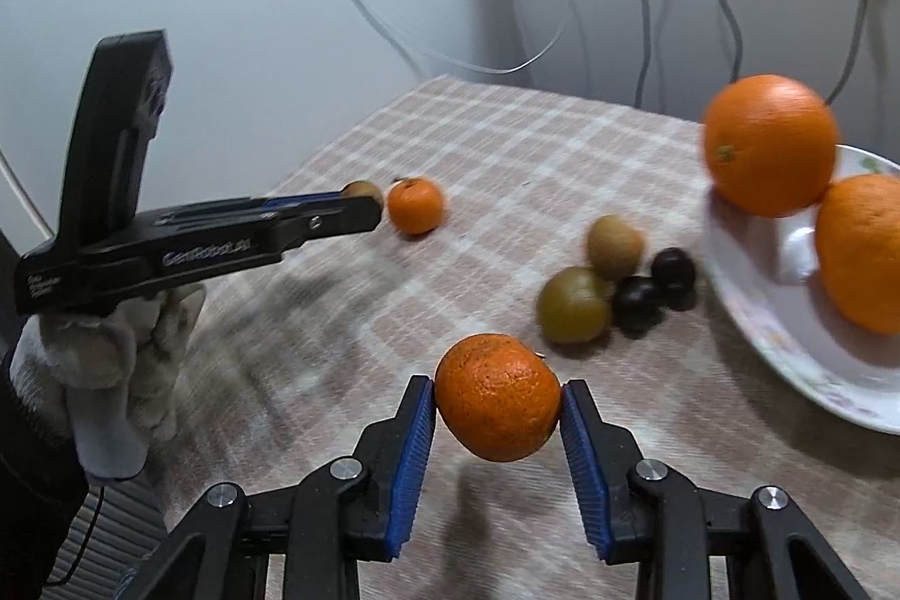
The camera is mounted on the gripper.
What's the straight distance from the stacked oranges seen at (770, 144) over to the mandarin seen at (498, 397)?

I'd say 13.7 centimetres.

Hey, how wide's the mandarin?

Just about 3.2 centimetres.

